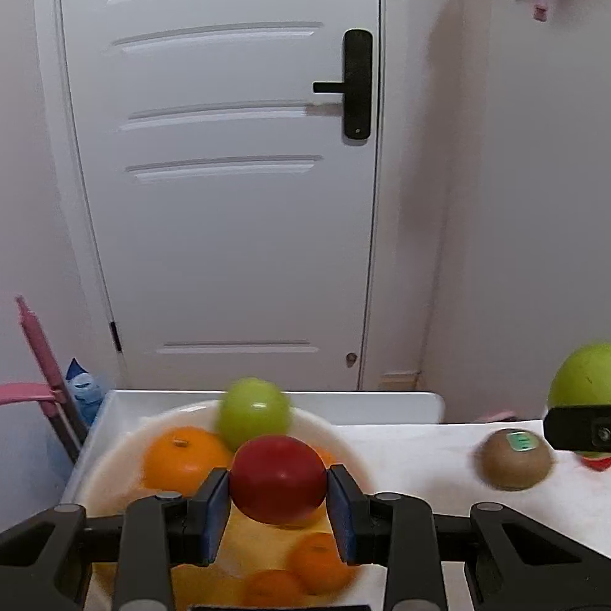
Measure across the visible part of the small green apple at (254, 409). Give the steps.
Real size ≈ 5.2 cm
Opposite edges: (215, 424), (289, 397)
Size in pixels = √((289 - 215)² + (424 - 397)²) = 79 px
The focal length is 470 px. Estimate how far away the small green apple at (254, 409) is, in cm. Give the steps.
Depth = focal length × real size / size in pixels = 470 × 5.2 / 79 = 30.9 cm
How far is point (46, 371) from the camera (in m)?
0.458
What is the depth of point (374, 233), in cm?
113.2
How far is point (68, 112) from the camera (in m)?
0.918
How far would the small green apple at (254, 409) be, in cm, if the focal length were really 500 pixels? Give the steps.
Depth = focal length × real size / size in pixels = 500 × 5.2 / 79 = 32.9 cm
